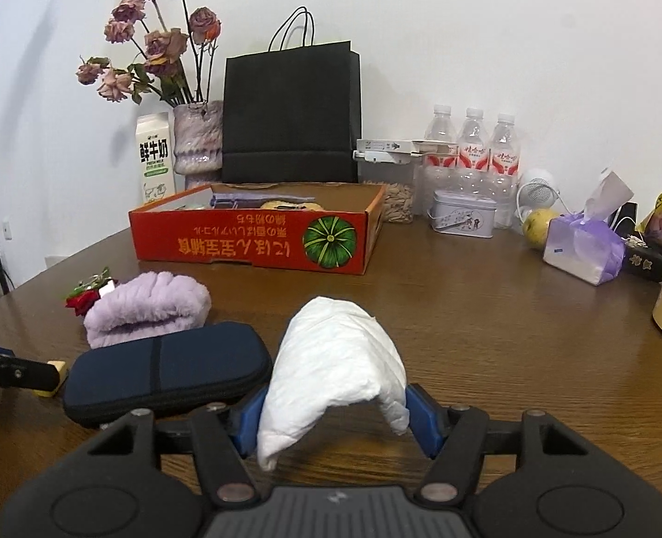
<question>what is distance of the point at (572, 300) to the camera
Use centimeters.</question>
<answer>32.6 cm</answer>
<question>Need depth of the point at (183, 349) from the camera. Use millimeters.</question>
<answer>199 mm</answer>
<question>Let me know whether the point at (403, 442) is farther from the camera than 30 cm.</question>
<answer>no</answer>
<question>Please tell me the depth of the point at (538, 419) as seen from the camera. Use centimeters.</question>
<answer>7.5 cm</answer>
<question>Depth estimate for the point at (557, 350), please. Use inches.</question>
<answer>9.4 in</answer>
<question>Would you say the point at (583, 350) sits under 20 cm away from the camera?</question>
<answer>no</answer>
